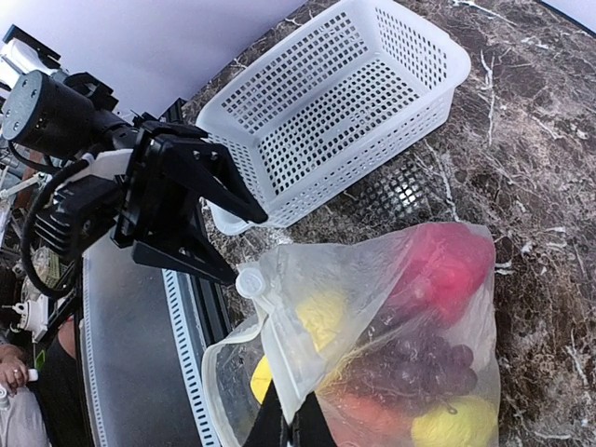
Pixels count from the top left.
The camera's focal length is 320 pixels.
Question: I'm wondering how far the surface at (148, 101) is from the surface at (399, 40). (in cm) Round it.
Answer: Best guess: 66 cm.

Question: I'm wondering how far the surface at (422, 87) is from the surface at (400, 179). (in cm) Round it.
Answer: Best guess: 14 cm.

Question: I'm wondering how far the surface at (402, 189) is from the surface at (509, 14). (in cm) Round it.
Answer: Best guess: 36 cm.

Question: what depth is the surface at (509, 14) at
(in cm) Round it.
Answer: 35 cm from the camera.

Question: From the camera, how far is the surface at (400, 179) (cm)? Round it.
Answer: That's 38 cm.

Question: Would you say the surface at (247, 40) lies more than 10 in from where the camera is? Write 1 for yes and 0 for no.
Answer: 1

